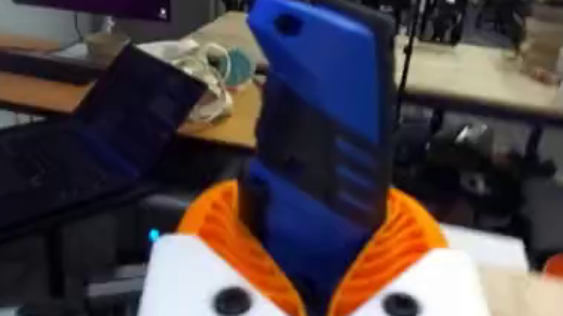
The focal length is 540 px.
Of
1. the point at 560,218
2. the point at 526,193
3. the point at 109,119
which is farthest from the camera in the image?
the point at 526,193

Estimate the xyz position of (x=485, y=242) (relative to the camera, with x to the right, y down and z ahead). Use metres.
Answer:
(0.426, 0.178, 1.125)

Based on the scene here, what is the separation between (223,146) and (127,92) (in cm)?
41.3

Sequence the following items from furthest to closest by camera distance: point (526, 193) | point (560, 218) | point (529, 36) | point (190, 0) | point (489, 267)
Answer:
point (190, 0), point (529, 36), point (526, 193), point (560, 218), point (489, 267)

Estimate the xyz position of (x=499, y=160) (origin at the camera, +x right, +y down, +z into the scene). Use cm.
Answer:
(103.8, 1.4, 254.6)

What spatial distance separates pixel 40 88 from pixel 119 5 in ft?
1.382

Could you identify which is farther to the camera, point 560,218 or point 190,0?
point 190,0

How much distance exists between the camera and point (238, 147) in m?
1.426

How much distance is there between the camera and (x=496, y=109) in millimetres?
2060

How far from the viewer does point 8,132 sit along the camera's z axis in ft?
3.514

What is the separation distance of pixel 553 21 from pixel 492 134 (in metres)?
0.656

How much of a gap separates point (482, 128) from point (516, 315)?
2176 millimetres

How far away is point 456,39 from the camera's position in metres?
2.844

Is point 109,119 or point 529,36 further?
point 529,36

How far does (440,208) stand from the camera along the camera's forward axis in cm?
237.7

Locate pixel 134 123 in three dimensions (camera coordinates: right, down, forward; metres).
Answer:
(-0.269, -0.063, 1.010)

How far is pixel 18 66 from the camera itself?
68.45 inches

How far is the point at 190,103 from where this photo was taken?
95.7 centimetres

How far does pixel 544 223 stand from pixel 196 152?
1036 mm

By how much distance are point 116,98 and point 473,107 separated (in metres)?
1.466

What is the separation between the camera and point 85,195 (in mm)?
891

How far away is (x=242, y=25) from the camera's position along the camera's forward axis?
104.29 inches
